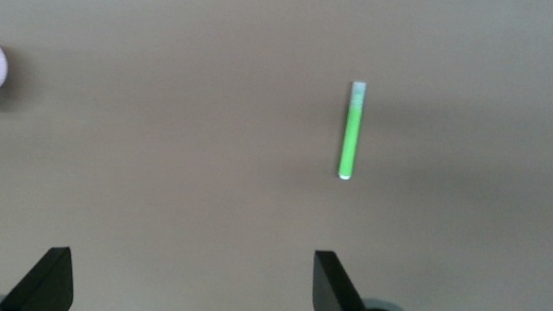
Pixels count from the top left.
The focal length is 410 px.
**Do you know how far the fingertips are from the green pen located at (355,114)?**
0.414 m away.

